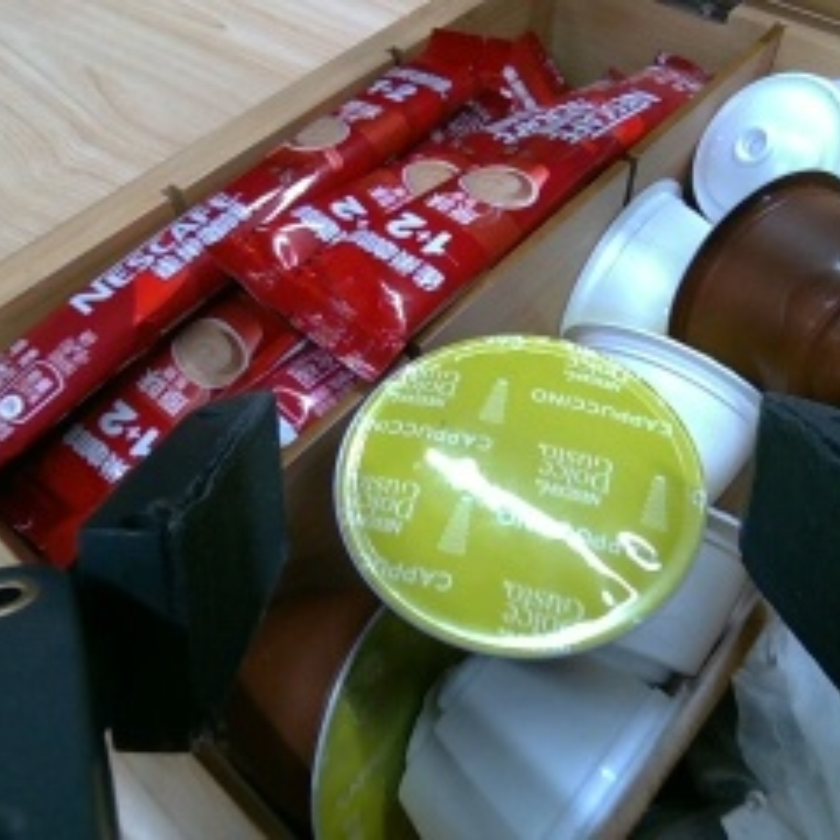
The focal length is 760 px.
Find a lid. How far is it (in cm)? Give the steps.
Pixel: (523, 498)
Edge pixels: (337, 497), (705, 497)
Apparent size = 705 - 337 = 368 px
True size ~ 5.2 cm
Distance = focal length * true size / apparent size = 760 * 5.2 / 368 = 10.7 cm
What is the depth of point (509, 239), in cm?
14.5
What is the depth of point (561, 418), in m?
0.11
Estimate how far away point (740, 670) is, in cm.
10.6
